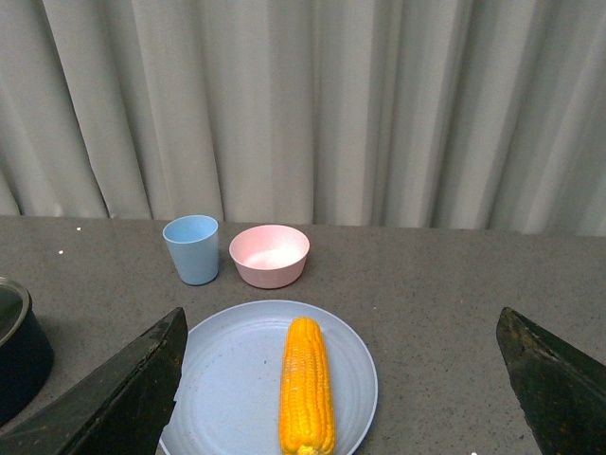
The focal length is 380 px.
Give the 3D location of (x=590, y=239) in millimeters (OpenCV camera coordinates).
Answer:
(508, 13, 661)

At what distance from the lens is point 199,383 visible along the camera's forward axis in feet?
1.31

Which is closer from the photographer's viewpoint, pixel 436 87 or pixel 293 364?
pixel 293 364

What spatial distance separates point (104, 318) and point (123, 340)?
56mm

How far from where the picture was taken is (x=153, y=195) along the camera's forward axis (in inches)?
28.29

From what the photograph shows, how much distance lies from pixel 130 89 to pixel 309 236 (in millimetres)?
388

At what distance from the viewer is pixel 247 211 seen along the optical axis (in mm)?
715

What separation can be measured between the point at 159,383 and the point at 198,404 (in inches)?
13.28

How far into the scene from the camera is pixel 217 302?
0.53 metres

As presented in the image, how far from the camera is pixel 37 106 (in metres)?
0.61

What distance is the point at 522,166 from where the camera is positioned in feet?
2.17

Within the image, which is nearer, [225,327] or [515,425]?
[515,425]

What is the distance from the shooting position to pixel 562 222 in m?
0.69

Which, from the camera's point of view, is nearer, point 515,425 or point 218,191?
point 515,425

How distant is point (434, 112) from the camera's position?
59.8 cm

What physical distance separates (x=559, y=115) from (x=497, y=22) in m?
0.17

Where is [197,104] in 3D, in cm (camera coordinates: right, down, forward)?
(-16.9, -20.3, 60.0)
